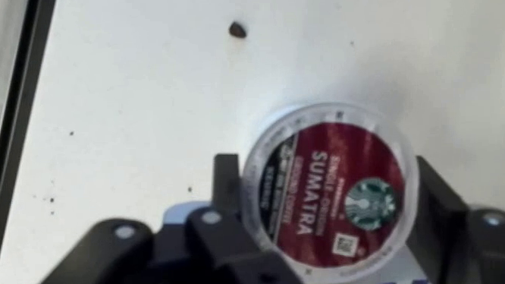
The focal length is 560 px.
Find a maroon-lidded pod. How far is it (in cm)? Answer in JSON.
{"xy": [330, 175], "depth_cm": 14.8}
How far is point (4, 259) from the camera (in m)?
0.20
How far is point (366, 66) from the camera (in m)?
0.19
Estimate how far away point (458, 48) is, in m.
0.19
